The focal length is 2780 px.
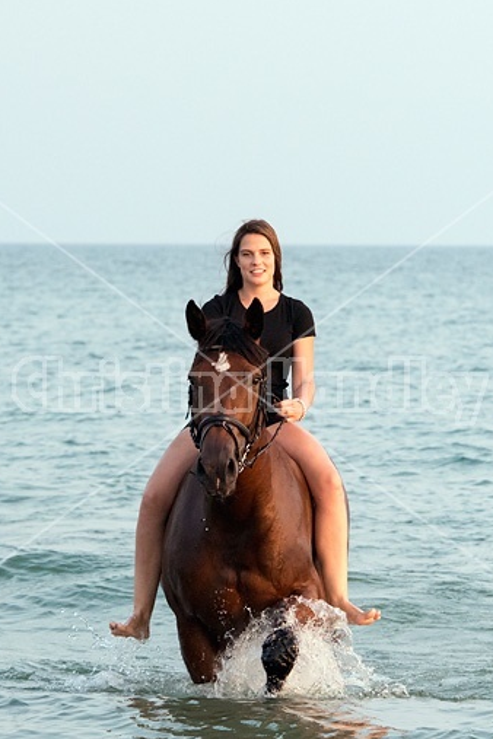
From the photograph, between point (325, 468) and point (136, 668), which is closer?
point (325, 468)

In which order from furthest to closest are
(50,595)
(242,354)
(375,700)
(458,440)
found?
(458,440)
(50,595)
(375,700)
(242,354)

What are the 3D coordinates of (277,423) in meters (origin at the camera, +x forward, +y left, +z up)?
(15.30, -0.17, -0.30)

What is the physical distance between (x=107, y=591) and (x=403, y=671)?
5291 millimetres

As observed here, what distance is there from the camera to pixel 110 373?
66.2 m

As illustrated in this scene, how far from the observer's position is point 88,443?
138 ft

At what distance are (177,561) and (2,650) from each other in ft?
18.0

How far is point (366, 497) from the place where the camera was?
106 ft

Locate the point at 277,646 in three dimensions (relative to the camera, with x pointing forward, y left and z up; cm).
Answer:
(1460, -17, -146)

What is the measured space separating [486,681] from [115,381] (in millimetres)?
44860

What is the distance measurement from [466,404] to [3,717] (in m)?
36.7

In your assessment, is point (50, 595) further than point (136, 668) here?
Yes

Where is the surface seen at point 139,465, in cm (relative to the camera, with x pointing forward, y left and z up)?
(3763, 145, -130)

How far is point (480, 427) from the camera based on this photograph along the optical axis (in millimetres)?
45809

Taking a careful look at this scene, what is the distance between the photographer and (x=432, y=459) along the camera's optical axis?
127 feet

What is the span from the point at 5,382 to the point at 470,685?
1766 inches

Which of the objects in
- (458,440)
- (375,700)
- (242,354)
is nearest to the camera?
(242,354)

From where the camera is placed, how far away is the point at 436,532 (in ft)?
93.2

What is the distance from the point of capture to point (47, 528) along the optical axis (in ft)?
94.1

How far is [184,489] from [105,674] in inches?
142

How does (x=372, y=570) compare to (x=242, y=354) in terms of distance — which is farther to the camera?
(x=372, y=570)

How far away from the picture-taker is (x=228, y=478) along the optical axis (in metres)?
13.0

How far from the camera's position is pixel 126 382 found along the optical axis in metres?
62.6
